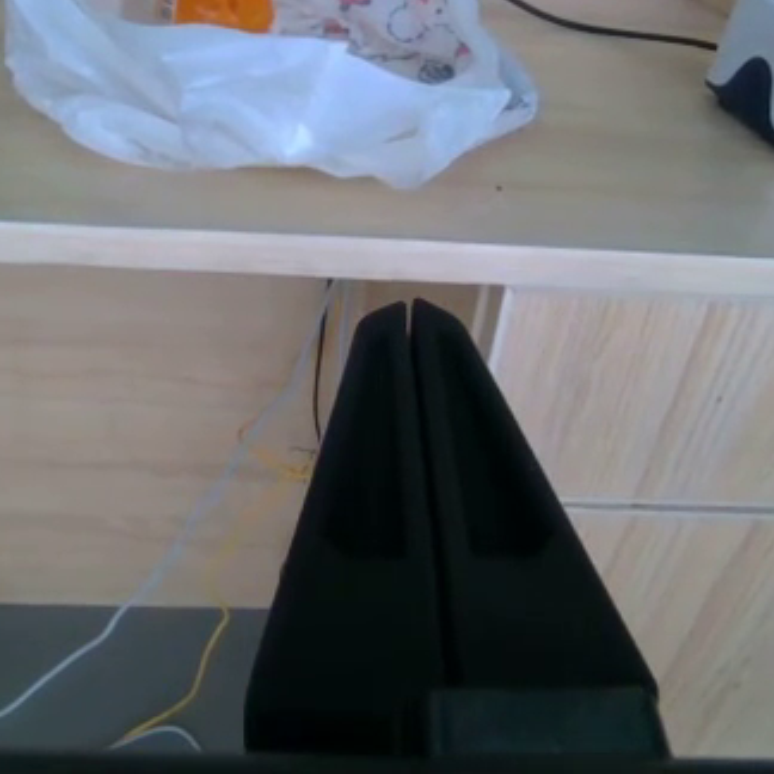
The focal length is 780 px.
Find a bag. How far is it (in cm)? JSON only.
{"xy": [361, 94], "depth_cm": 26.3}
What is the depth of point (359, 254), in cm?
29.9
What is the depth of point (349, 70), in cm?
25.9
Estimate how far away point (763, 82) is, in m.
0.42
